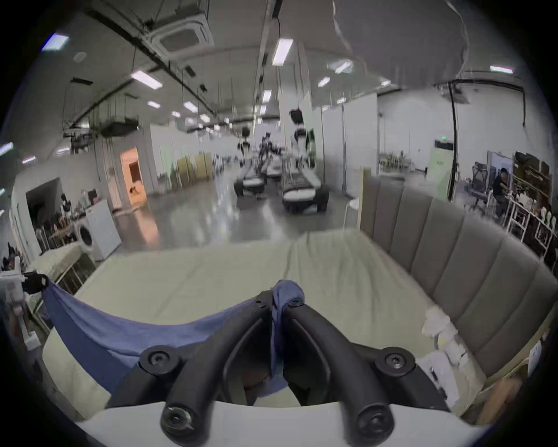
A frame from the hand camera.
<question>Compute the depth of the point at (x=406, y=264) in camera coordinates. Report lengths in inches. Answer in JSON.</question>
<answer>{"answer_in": 23.0}</answer>
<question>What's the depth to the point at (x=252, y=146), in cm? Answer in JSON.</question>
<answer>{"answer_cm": 335.4}</answer>
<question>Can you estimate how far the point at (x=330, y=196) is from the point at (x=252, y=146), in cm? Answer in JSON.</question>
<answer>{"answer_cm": 200.0}</answer>
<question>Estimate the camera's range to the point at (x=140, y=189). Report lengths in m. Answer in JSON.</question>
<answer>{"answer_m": 5.551}</answer>
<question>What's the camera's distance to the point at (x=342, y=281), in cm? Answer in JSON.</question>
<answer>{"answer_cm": 62.8}</answer>
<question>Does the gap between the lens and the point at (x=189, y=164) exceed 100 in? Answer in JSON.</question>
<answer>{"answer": true}</answer>
